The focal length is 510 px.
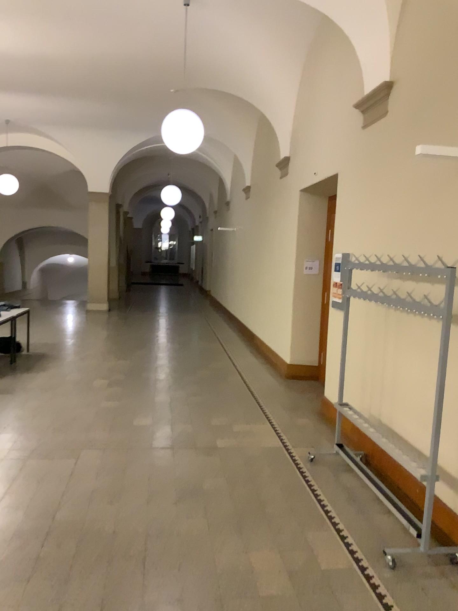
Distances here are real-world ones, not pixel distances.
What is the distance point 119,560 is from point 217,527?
0.67 m

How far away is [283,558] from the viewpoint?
2965 mm

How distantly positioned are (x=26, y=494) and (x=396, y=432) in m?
2.73

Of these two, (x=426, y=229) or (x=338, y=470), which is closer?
(x=426, y=229)

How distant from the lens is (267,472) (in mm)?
4082

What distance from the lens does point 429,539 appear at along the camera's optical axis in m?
3.00

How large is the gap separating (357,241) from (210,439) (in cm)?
234

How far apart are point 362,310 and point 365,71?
2.13 metres

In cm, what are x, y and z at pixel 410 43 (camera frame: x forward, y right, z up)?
(389, 140, 197)

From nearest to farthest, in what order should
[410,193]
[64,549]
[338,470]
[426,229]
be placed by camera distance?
1. [64,549]
2. [426,229]
3. [410,193]
4. [338,470]

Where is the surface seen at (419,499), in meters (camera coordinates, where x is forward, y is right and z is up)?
(3.24, 1.23, -1.28)

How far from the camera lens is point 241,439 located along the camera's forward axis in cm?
473

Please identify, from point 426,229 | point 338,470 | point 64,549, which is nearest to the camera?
point 64,549

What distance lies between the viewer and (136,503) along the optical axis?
138 inches

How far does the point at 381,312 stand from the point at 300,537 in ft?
6.37

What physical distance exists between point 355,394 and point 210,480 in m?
1.50

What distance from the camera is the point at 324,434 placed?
4.96 metres

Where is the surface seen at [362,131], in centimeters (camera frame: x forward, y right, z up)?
(475, 126, 157)

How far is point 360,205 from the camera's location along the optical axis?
15.8 ft

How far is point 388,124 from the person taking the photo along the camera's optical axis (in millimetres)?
4246

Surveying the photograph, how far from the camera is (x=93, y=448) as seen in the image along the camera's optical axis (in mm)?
4395

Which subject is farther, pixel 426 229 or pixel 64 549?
pixel 426 229
